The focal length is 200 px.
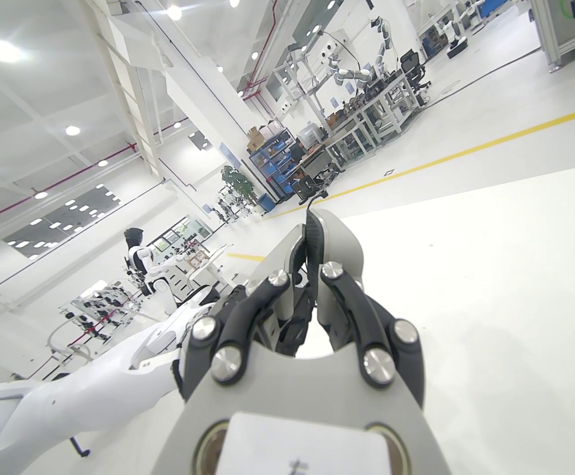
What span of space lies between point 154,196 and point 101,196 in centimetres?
132.9

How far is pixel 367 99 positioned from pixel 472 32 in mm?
4354

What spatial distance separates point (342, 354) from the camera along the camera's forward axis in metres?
0.065

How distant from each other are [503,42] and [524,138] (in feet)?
12.875

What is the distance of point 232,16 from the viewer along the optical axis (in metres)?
4.796

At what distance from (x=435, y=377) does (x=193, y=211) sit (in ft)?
24.917

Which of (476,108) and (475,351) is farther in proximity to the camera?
(476,108)

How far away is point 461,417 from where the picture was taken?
21.8 centimetres

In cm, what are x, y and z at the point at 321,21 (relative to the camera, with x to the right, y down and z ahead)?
(46.0, -542.9, 543.7)

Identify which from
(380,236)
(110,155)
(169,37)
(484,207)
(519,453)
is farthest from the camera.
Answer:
(110,155)

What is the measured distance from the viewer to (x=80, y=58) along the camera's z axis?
13.591 ft

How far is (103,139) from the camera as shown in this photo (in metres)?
5.807

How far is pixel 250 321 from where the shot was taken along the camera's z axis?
7.3cm

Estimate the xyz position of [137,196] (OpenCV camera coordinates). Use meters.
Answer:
(-5.299, -0.815, 6.337)

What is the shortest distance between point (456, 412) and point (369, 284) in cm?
24.0

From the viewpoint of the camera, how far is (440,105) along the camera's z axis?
3502 millimetres

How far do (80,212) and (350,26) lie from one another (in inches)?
350.63

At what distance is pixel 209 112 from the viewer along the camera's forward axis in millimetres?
4535

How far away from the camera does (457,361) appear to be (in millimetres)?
257

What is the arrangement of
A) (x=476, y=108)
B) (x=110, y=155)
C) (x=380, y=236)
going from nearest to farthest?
(x=380, y=236)
(x=476, y=108)
(x=110, y=155)

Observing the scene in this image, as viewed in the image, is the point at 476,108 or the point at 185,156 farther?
the point at 185,156

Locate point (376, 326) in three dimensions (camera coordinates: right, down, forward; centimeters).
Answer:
(2.6, 3.7, 7.1)

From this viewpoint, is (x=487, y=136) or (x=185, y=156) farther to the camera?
(x=185, y=156)
